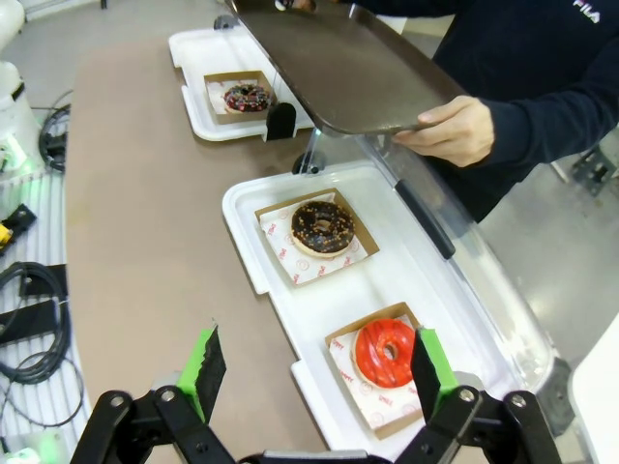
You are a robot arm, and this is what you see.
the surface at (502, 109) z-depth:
15 in
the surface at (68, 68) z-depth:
76 in
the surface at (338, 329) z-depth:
18 in
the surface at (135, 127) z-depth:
23 in
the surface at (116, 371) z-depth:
14 in
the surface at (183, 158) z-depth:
22 in
